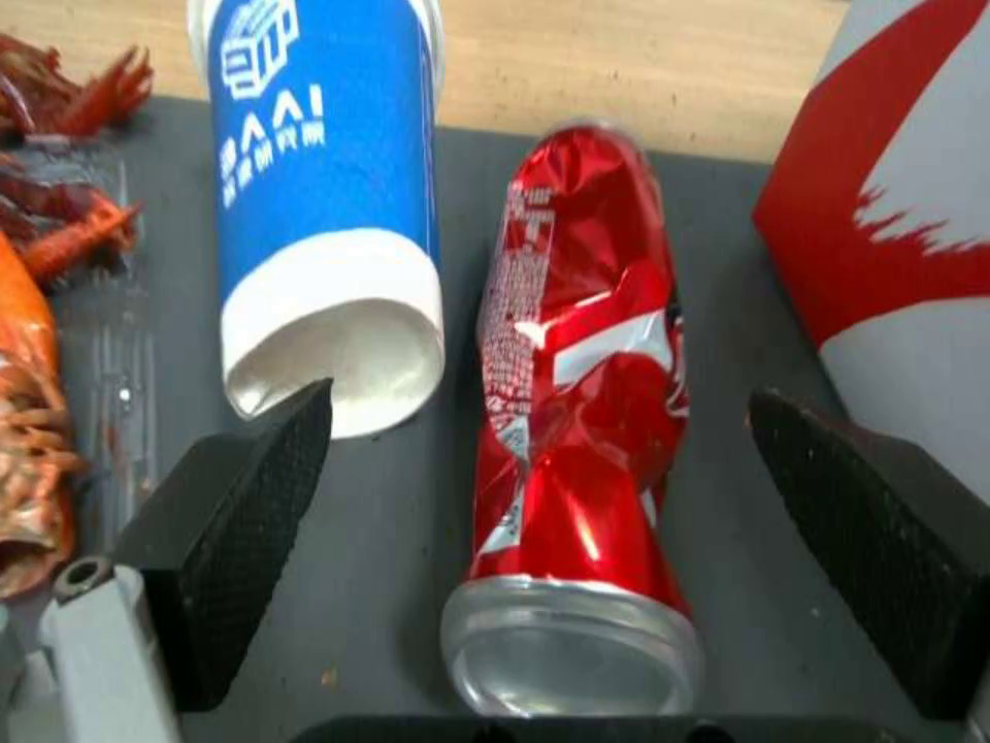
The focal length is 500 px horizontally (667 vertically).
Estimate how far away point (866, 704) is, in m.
0.132
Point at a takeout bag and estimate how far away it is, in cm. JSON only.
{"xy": [896, 236], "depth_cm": 15.2}
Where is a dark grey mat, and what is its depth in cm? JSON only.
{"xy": [723, 557], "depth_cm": 15.0}
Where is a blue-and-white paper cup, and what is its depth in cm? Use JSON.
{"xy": [320, 206], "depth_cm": 13.0}
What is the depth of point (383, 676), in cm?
12.6
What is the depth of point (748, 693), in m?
0.131
